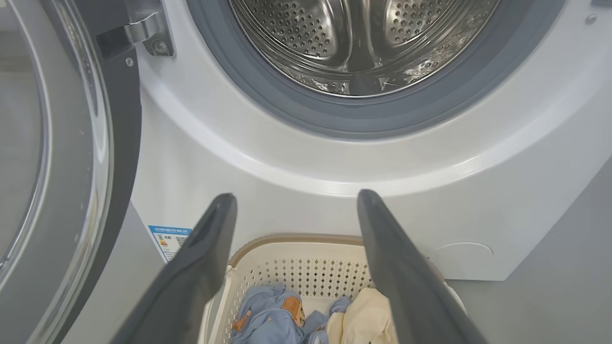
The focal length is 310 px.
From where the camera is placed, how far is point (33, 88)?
0.182 m

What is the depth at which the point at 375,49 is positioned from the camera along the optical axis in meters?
0.606

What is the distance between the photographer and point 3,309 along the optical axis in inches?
6.97

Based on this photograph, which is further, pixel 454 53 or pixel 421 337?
pixel 454 53

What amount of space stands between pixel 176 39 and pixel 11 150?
0.521ft

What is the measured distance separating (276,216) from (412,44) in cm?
44.0

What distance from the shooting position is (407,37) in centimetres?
59.9

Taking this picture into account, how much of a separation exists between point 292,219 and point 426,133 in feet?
0.672

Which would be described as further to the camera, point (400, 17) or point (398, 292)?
point (400, 17)

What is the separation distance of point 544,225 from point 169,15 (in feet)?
1.702

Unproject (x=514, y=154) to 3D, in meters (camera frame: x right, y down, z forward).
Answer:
(0.228, -0.019, 0.338)

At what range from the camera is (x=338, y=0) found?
0.548 m

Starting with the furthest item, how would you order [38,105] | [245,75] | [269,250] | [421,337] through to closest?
[269,250] > [245,75] > [38,105] > [421,337]

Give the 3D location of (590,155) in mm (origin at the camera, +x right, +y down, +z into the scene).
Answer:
(315, -17, 335)

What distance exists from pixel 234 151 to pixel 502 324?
0.481m

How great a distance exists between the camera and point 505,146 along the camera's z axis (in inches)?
13.45

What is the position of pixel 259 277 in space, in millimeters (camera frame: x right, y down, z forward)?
(-69, 155, 474)

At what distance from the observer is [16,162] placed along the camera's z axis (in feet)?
0.633

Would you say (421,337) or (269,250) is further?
(269,250)

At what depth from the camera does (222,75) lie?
307 millimetres

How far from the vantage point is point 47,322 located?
0.493 ft

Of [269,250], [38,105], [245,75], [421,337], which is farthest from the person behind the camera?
[269,250]

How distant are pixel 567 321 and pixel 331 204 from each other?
0.435 m
